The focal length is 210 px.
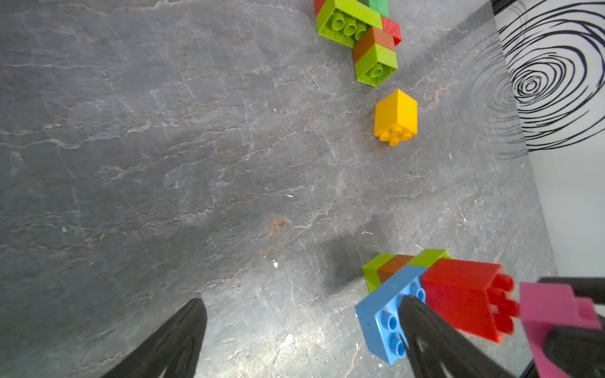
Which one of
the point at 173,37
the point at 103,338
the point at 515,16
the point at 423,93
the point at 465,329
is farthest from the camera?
the point at 515,16

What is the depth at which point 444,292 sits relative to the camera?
14.2 cm

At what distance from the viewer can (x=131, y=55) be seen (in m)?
0.141

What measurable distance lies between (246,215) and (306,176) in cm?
6.3

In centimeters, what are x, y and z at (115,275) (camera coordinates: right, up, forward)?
(-10.6, -4.6, 12.1)

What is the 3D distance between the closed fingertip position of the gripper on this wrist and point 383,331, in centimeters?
7.3

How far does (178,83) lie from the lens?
0.500ft

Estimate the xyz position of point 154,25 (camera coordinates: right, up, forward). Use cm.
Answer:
(-10.4, 10.9, 15.0)

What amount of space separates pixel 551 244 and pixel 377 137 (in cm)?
53.6

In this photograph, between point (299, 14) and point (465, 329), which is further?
point (299, 14)

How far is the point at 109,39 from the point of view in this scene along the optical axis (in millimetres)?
136

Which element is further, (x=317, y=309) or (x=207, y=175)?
(x=317, y=309)

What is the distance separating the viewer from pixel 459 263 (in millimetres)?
156

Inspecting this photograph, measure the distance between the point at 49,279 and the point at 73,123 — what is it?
80 millimetres

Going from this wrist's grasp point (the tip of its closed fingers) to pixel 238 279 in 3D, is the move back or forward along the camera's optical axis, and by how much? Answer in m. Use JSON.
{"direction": "forward", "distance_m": 0.057}

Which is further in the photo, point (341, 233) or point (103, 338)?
point (341, 233)

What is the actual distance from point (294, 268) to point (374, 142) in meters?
0.158

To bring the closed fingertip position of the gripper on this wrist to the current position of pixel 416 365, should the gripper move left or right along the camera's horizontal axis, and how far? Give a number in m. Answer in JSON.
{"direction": "right", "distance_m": 0.045}

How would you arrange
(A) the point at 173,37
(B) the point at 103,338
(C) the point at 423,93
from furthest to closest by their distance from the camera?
(C) the point at 423,93
(A) the point at 173,37
(B) the point at 103,338

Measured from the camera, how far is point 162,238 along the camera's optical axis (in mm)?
134

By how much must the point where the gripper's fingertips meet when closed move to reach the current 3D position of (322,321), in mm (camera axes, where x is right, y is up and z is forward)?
(18, -53, 83)

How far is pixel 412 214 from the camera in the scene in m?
0.255

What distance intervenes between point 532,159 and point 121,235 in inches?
30.82

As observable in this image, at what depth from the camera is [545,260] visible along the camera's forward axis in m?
0.434

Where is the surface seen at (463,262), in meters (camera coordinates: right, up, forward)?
(0.119, -0.050, 0.156)

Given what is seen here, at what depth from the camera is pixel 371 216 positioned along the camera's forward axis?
222 mm

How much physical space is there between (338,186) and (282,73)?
0.112m
